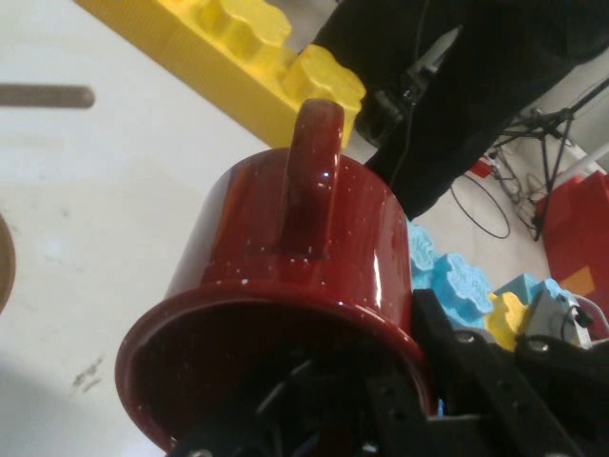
From where the picture was taken, the spot at (571, 196) is about 97 inches away.
Of the spot at (571, 253) and the spot at (293, 60), the more remote from the camera is the spot at (571, 253).
The distance of the spot at (472, 230) from the spot at (571, 196) is about 25 inches.
From the camera's viewpoint, the closer of the spot at (249, 115) and the spot at (472, 230) is the spot at (249, 115).
Seen from the camera, the spot at (451, 175) lies at a depth of 40 inches.
